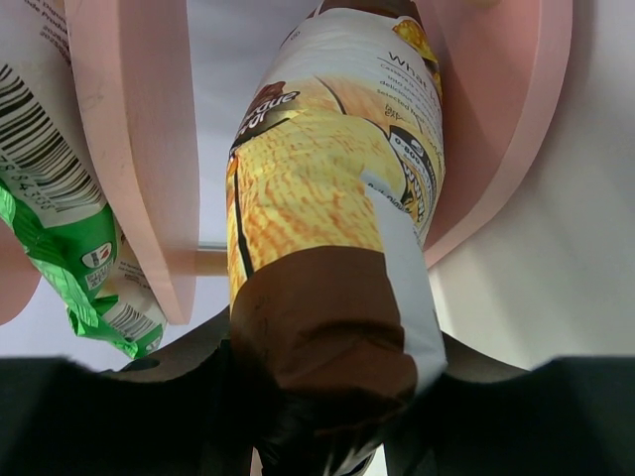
<question>Who's closer to the camera, pixel column 543, row 132 or pixel column 444, row 52?</question>
<answer>pixel column 543, row 132</answer>
<question>How far from the camera would you say pixel column 614, row 296 is in inches?</question>
<answer>around 5.6 inches</answer>
<question>Judging by depth only, is pixel column 304, row 209 nearer to the viewer than pixel column 120, row 144? (yes/no)</question>
<answer>yes</answer>
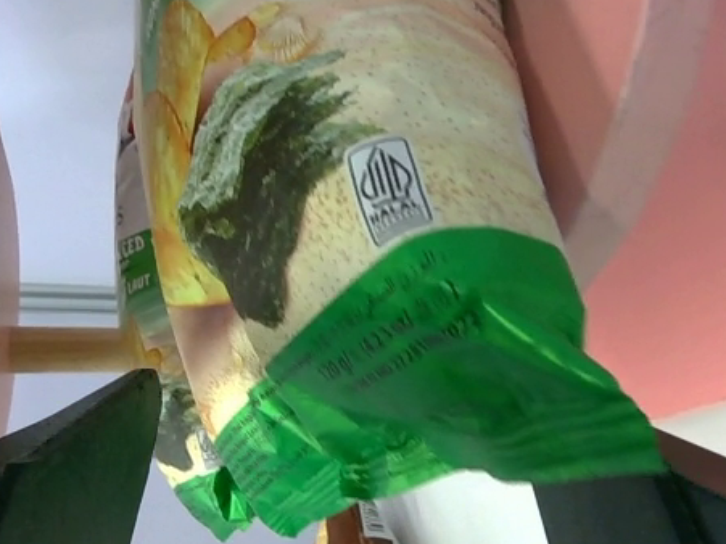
<question>Who's closer to the camera, pixel column 50, row 317 or pixel column 132, row 436?</question>
<answer>pixel column 132, row 436</answer>
<question>How far from the camera would you say pixel column 124, row 440 is in inches?</question>
<answer>around 4.9 inches</answer>
<question>Judging by depth only, is pixel column 454, row 380 nearer to the viewer than pixel column 287, row 467? (yes/no)</question>
<answer>yes</answer>
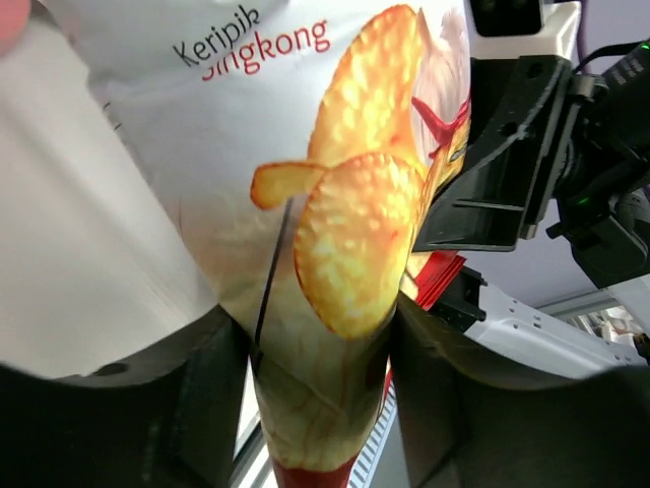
<question>Who's closer to the camera, pixel column 500, row 441 or pixel column 427, row 135?</question>
<answer>pixel column 500, row 441</answer>
<question>How far from the camera would you say pixel column 206, row 467 is in inches?</question>
<answer>around 3.5 inches</answer>
<question>Judging by depth only, is pixel column 631, row 377 nearer to the viewer than pixel column 516, row 57? (yes/no)</question>
<answer>yes</answer>
